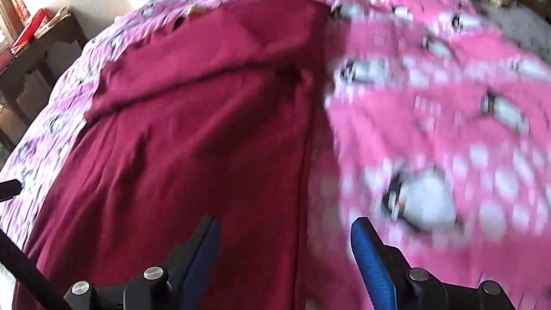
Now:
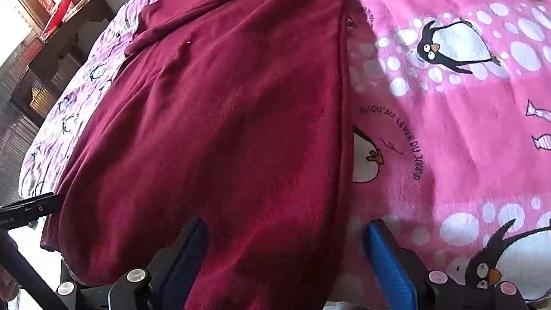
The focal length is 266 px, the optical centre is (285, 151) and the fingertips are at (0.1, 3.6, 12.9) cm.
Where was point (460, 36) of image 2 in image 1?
[430, 192]
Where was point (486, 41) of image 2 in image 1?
[456, 199]
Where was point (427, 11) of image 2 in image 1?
[400, 151]
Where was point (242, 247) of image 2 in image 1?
out of view
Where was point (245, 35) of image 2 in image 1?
[203, 155]
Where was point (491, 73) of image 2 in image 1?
[452, 241]
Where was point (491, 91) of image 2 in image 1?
[448, 262]
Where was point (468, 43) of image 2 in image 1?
[437, 202]
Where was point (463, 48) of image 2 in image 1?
[430, 207]
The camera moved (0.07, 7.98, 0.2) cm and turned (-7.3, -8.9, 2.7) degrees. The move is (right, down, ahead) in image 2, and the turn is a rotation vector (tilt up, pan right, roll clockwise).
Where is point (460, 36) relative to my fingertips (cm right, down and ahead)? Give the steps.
In image 1: (430, 192)
Lens distortion: too large to triangulate
Depth ≈ 13.7 cm
Right of the camera ≈ 11.7 cm
Down from the camera ≈ -7.8 cm
Offset = (right, down, depth) - fingertips = (11.7, -7.8, 13.7) - (0.1, 3.6, 12.9) = (11.6, -11.4, 0.8) cm
Would the fingertips close on that exact spot? no
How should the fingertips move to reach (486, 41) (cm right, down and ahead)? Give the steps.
In image 1: (456, 199)
Lens distortion: too large to triangulate
Depth ≈ 12.3 cm
Right of the camera ≈ 13.0 cm
Down from the camera ≈ -7.1 cm
Offset = (right, down, depth) - fingertips = (13.0, -7.1, 12.3) - (0.1, 3.6, 12.9) = (12.9, -10.7, -0.6) cm
Would the fingertips close on that exact spot? no
